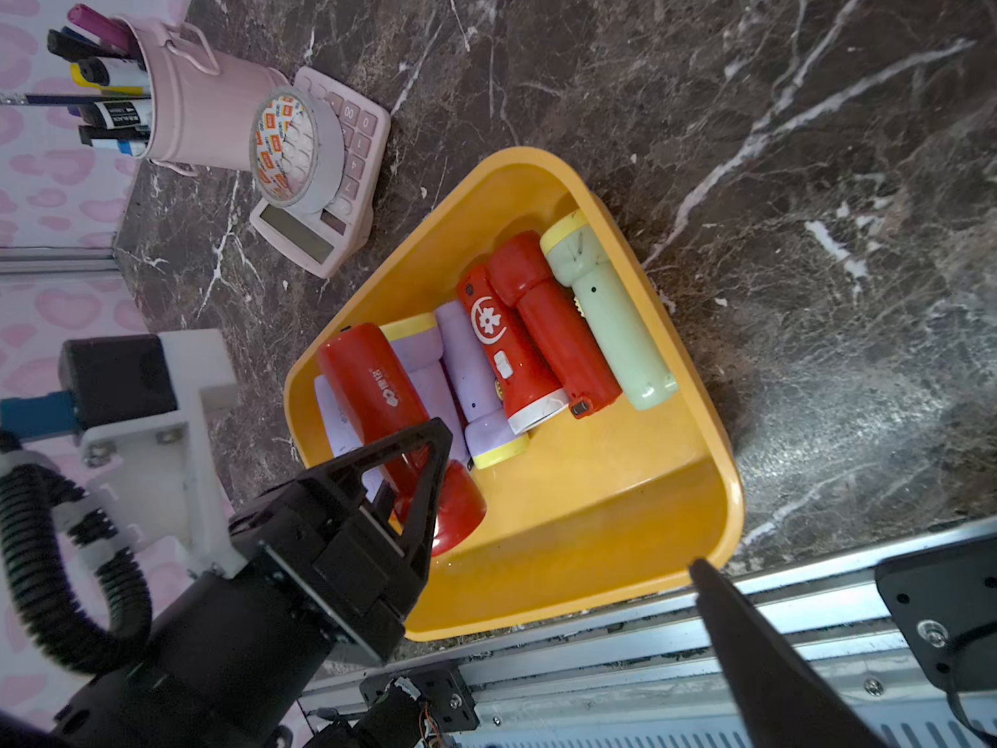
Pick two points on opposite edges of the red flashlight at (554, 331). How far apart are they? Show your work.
Actual span ≈ 12.6 cm
Edges: (506, 243), (597, 409)
Span in the image = √((597 - 506)² + (409 - 243)²) = 189 px
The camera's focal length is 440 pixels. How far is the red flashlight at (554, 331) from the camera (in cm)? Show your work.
Depth = focal length · actual span / span in the image = 440 · 12.6 / 189 = 29.3 cm
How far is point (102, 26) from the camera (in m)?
0.35
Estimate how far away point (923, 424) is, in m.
0.24
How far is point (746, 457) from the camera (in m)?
0.27
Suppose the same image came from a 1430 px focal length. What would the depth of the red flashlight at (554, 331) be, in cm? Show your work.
Depth = focal length · actual span / span in the image = 1430 · 12.6 / 189 = 95.3 cm
